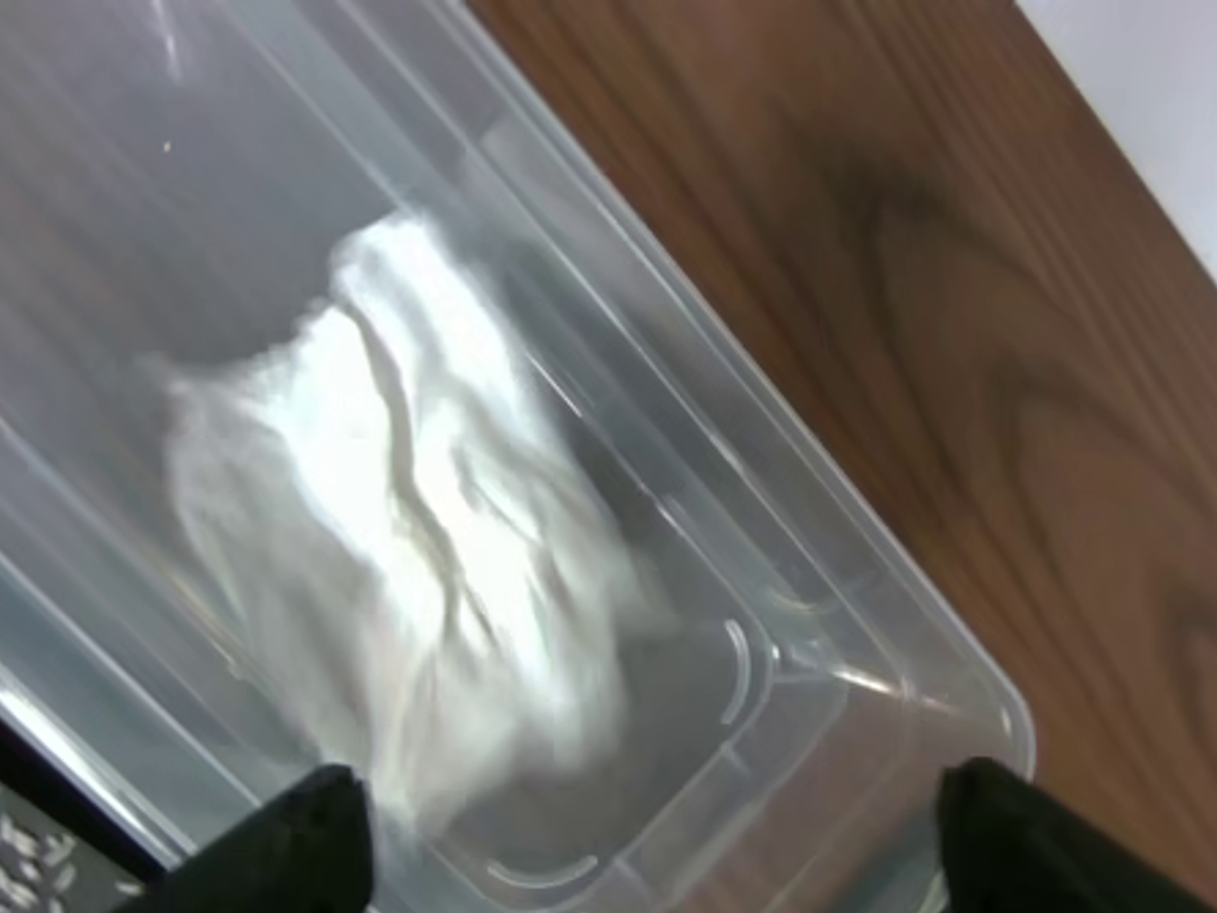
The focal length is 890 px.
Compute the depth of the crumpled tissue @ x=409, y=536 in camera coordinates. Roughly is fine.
25 centimetres

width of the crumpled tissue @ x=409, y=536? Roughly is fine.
10 centimetres

